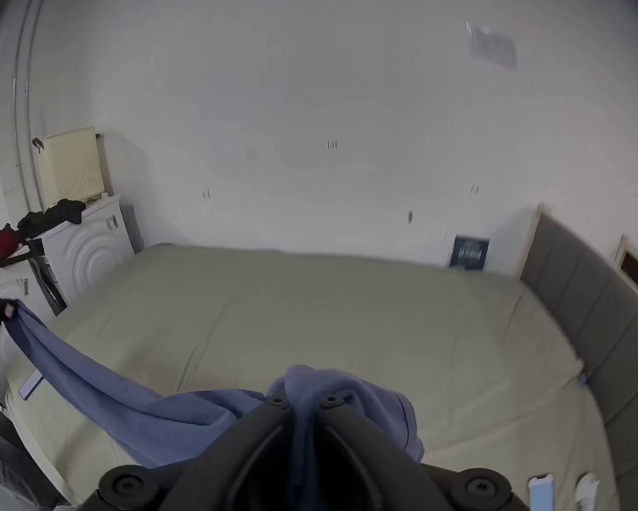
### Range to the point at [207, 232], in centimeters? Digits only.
120.4

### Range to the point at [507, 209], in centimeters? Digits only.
95.7

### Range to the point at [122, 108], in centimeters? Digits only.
93.4

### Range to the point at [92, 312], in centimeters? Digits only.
72.8

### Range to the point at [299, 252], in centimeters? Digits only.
118.9

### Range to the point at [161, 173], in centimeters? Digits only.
109.2

